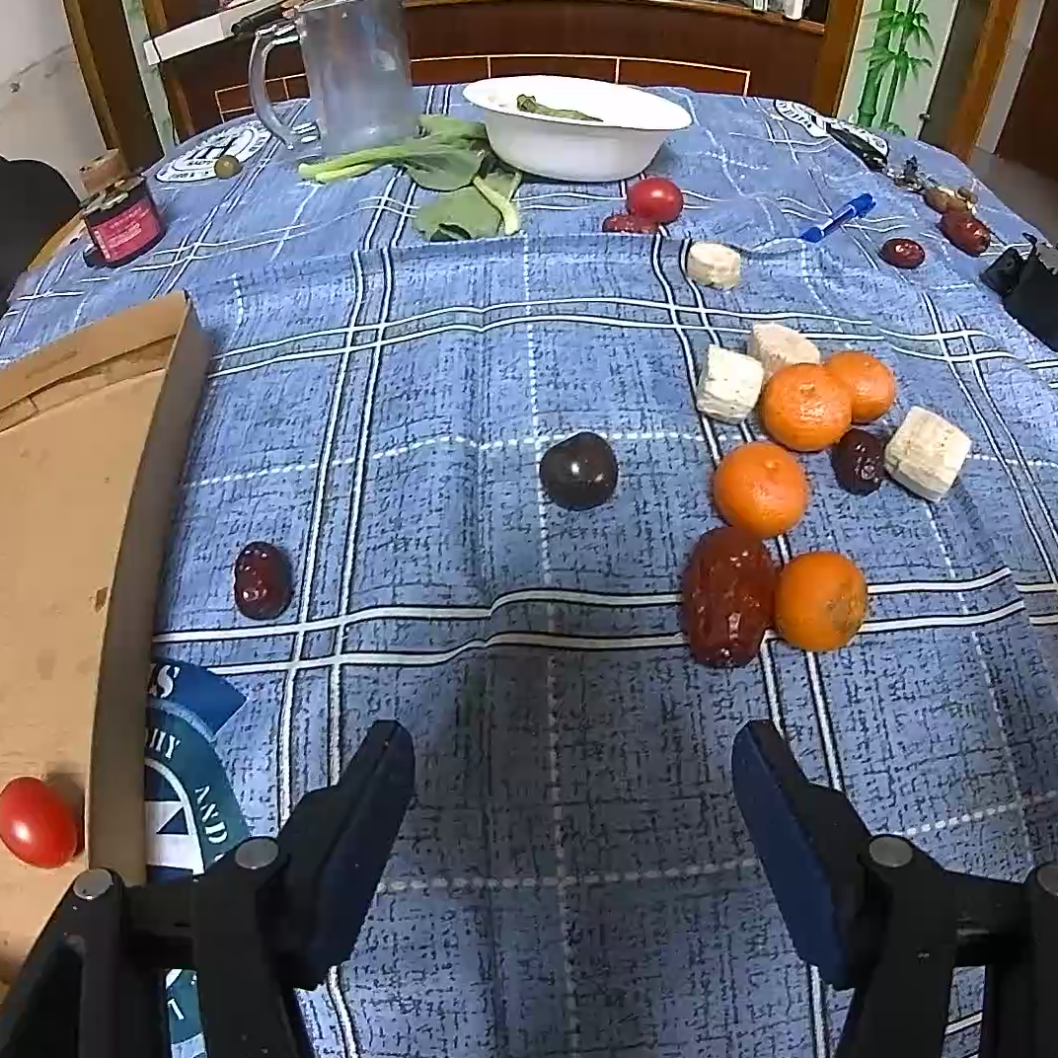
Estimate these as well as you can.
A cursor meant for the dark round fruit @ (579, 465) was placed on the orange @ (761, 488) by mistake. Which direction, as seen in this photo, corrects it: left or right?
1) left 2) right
1)
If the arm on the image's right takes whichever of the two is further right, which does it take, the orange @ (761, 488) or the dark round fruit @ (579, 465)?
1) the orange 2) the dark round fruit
1)
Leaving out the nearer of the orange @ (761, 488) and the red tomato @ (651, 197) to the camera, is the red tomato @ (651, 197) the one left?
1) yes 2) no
1)
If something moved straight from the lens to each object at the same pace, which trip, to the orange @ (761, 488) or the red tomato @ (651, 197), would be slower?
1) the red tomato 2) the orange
1)
